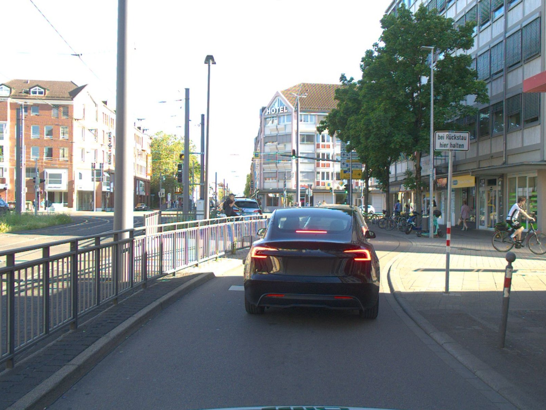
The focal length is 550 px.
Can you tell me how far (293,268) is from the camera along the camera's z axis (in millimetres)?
6833

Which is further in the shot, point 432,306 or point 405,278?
point 405,278

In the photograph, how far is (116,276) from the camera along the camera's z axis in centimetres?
742

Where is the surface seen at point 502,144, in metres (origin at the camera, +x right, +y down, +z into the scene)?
(12.45, -3.13, 29.78)

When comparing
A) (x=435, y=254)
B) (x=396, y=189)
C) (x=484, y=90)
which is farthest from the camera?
(x=396, y=189)

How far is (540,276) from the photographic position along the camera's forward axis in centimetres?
1157

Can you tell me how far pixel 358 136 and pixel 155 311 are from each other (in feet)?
94.0

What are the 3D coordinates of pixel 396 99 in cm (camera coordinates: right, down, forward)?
(620, -503, 2752)

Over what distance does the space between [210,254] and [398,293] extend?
4.63 m

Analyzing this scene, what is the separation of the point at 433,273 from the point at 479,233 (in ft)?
58.3

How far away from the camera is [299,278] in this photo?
22.5 feet

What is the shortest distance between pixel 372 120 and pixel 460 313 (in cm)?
2114

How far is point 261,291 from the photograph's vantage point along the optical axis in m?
6.92

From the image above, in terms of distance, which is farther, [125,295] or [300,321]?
[125,295]

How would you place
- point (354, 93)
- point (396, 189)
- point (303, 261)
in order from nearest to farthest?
point (303, 261)
point (354, 93)
point (396, 189)

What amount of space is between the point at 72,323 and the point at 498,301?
6.26 metres

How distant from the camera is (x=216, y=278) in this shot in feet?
36.0

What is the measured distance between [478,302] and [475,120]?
2694 centimetres

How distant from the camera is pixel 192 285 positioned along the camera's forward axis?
9.47 meters

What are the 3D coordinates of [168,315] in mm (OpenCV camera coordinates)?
(-1412, 1411, 7426)

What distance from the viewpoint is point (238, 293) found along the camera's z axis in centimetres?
925

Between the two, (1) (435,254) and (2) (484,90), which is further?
(2) (484,90)

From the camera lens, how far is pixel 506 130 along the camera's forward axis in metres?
29.2
